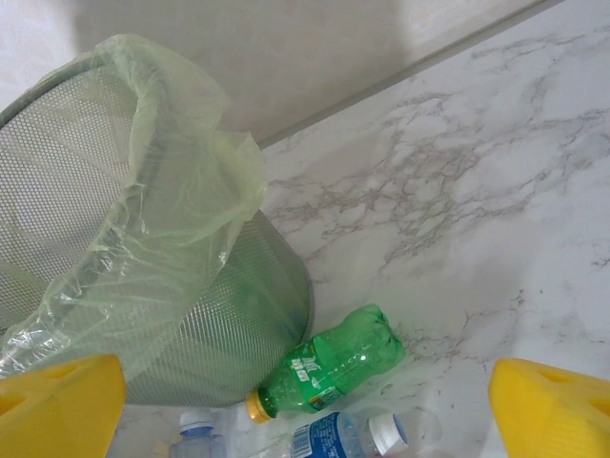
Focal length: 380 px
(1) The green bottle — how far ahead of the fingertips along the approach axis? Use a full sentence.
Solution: The forward offset of the green bottle from the gripper's fingertips along the gripper's axis is 184 mm.
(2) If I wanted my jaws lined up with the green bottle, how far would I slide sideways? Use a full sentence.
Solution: The off-center distance of the green bottle from the gripper centerline is 18 mm right.
